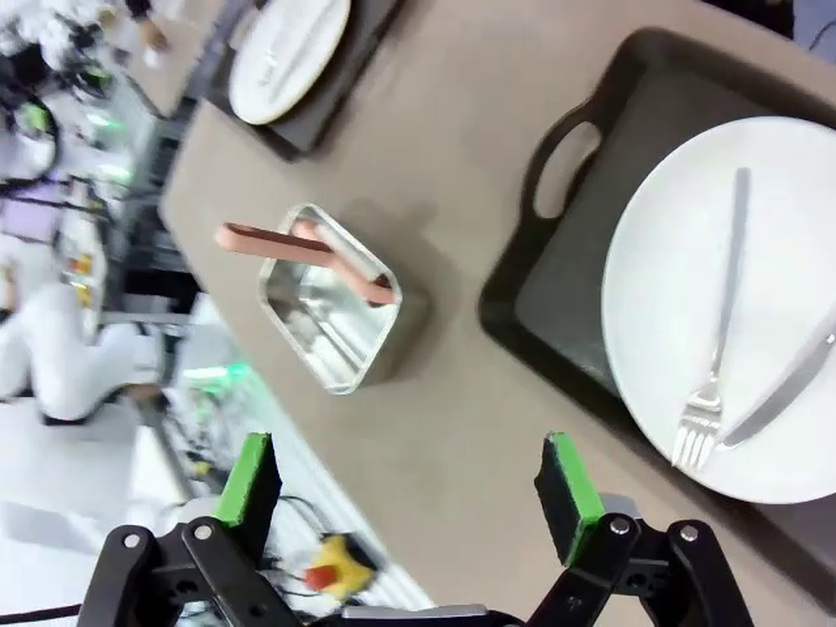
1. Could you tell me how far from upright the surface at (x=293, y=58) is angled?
about 86 degrees
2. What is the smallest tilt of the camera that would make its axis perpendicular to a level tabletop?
about 37 degrees
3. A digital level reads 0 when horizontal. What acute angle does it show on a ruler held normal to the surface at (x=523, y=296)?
about 89 degrees
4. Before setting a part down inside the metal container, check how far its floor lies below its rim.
about 5.5 cm
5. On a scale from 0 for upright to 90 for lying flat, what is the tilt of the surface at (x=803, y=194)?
about 82 degrees
